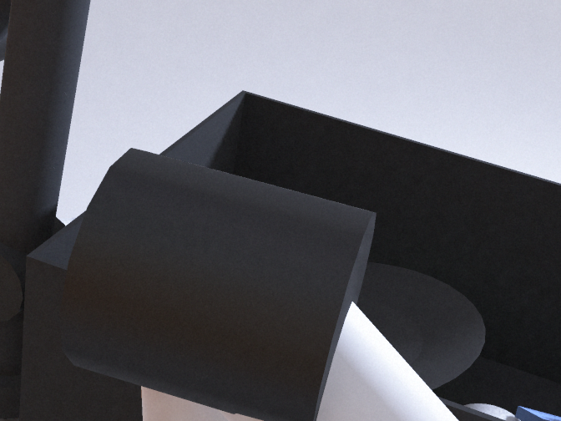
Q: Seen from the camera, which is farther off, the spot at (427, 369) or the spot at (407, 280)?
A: The spot at (407, 280)
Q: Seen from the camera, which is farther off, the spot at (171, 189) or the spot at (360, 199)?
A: The spot at (360, 199)
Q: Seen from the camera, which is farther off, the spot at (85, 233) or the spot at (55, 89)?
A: The spot at (55, 89)
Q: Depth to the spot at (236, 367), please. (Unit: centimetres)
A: 33.1 centimetres
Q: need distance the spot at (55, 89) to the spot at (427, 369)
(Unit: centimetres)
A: 38.2 centimetres
